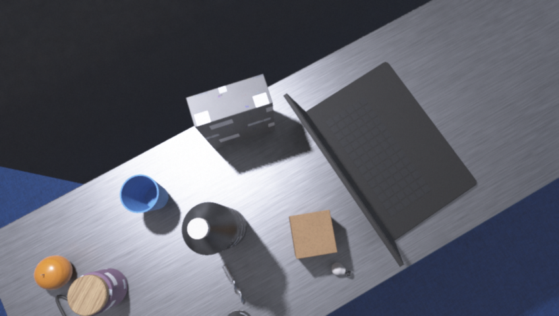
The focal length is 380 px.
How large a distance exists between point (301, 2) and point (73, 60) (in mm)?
647

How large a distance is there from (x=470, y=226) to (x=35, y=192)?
1775 millimetres

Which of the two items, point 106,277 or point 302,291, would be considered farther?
point 302,291

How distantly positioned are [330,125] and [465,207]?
0.360m

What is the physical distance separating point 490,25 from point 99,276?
1070 mm

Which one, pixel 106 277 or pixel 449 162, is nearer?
pixel 106 277

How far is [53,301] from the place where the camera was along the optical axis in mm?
834

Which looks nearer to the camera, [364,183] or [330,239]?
[330,239]

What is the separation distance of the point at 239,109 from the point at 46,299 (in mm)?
611

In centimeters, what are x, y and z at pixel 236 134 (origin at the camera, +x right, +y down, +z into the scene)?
(-9.4, -5.1, 83.3)

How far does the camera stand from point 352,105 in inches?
35.29

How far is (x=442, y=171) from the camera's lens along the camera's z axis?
868 millimetres

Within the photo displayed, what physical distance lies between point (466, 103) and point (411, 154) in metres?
0.192

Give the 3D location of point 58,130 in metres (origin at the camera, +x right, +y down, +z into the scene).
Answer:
(-0.631, -0.078, 1.085)

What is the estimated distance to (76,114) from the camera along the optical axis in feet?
3.469

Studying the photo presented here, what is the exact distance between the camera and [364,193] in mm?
860

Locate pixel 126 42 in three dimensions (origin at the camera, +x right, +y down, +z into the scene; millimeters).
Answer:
(-358, -270, 884)

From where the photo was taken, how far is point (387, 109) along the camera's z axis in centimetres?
89.5

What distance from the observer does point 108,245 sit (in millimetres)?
855

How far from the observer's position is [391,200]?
856mm

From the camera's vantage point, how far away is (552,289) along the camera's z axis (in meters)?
1.638
